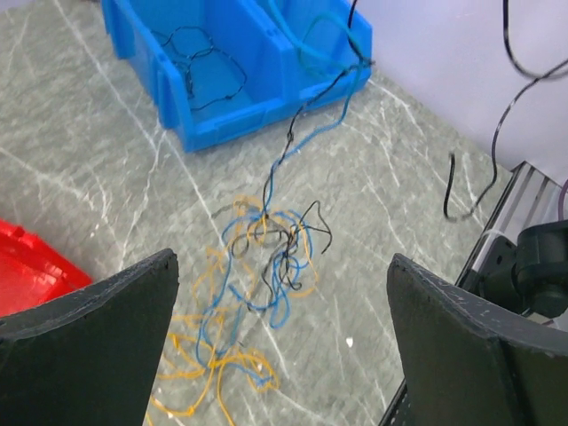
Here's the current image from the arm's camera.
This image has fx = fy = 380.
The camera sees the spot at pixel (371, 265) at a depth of 482 mm.
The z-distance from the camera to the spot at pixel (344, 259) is 477 mm.
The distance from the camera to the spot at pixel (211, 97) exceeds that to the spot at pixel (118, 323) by 444 mm.
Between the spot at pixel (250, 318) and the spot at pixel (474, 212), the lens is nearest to the spot at pixel (250, 318).
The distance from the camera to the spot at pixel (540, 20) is 513 mm.
